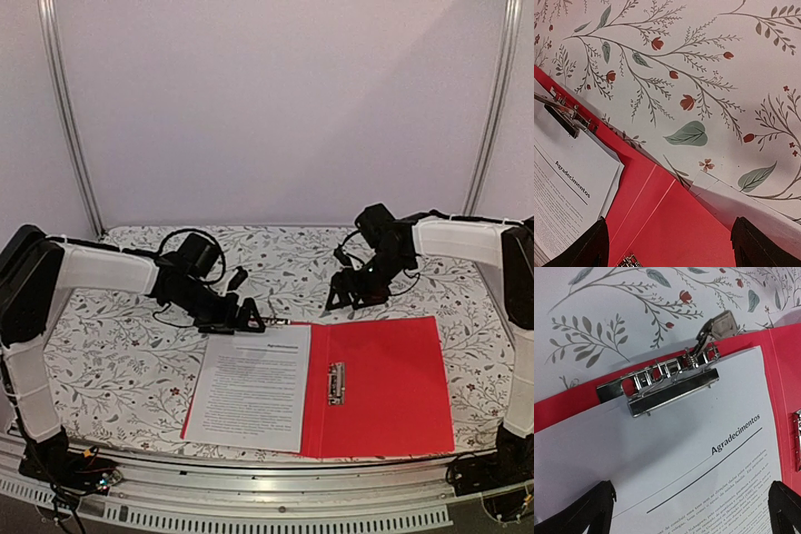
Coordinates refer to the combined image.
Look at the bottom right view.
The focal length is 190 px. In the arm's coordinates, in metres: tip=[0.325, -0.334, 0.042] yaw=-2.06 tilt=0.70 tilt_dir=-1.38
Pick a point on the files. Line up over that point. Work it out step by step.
Files: pixel (697, 450)
Spot straight below the gripper: (663, 472)
Offset right in the image ~ 0.028 m
Offset up in the image ~ 0.011 m
Image right, in the arm's axes = (cos(yaw), sin(yaw)) = (cos(-2.06), sin(-2.06)) = (-0.470, -0.883)
Image up, in the arm's axes = (-sin(yaw), cos(yaw)) = (0.883, -0.470)
Move = offset right * image right + offset up * image up = 0.028 * (-0.470, -0.883) + 0.011 * (0.883, -0.470) = (-0.003, -0.030) m
Goal = tip + move = (0.325, -0.334) + (-0.003, -0.030) = (0.322, -0.364) m
Length of the move = sqrt((-0.003)**2 + (-0.030)**2) = 0.030 m
Lined up already (within 0.02 m)? 0.030 >= 0.02, so no
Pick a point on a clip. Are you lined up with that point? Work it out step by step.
Clip: pixel (664, 381)
Spot straight below the gripper: (663, 472)
Offset right in the image ~ 0.002 m
Offset up in the image ~ 0.062 m
Image right, in the arm's axes = (cos(yaw), sin(yaw)) = (cos(-2.06), sin(-2.06)) = (-0.470, -0.883)
Image up, in the arm's axes = (-sin(yaw), cos(yaw)) = (0.883, -0.470)
Move = offset right * image right + offset up * image up = 0.002 * (-0.470, -0.883) + 0.062 * (0.883, -0.470) = (0.054, -0.031) m
Goal = tip + move = (0.325, -0.334) + (0.054, -0.031) = (0.379, -0.365) m
Length of the move = sqrt(0.054**2 + (-0.031)**2) = 0.062 m
Lined up (within 0.02 m)? 0.062 >= 0.02, so no
